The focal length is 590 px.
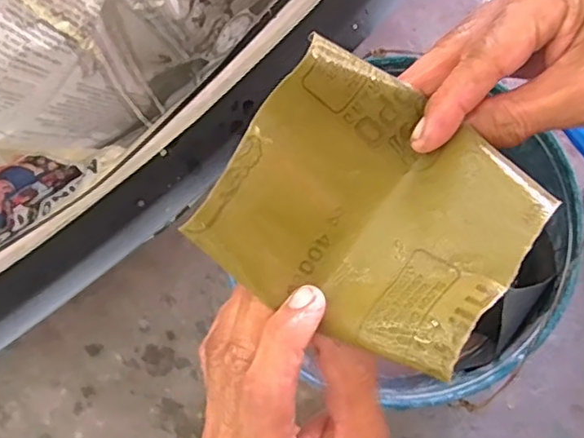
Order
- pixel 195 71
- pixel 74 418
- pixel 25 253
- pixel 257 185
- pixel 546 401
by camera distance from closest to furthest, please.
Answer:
pixel 257 185 < pixel 195 71 < pixel 25 253 < pixel 546 401 < pixel 74 418

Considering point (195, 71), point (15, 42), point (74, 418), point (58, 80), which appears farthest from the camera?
point (74, 418)

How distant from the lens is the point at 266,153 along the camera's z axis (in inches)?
9.44

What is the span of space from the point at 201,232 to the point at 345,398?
0.098 m

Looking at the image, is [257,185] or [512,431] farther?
[512,431]

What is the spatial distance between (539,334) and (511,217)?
0.266 metres

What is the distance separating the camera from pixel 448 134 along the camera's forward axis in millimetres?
250

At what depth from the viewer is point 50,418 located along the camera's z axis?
828mm

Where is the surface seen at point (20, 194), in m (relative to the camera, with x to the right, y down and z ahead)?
(-0.200, -0.019, 0.471)

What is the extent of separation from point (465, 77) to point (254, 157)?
9.5cm

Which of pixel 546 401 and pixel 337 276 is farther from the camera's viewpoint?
pixel 546 401

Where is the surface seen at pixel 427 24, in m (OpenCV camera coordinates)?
(0.210, -0.299, 0.878)

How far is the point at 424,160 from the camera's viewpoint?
262 millimetres

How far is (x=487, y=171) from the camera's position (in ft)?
0.798

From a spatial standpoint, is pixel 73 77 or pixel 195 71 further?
pixel 195 71

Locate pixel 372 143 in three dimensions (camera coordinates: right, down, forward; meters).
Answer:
(0.036, -0.034, 0.257)

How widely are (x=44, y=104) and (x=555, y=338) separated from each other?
2.235 feet

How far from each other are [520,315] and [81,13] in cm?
39.3

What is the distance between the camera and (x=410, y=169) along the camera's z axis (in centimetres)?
26.5

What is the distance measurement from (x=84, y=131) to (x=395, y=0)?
41.5cm

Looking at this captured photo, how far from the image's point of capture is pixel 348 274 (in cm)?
26.3

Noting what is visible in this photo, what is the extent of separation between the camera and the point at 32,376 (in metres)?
0.841

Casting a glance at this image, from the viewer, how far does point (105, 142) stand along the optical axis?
474 mm
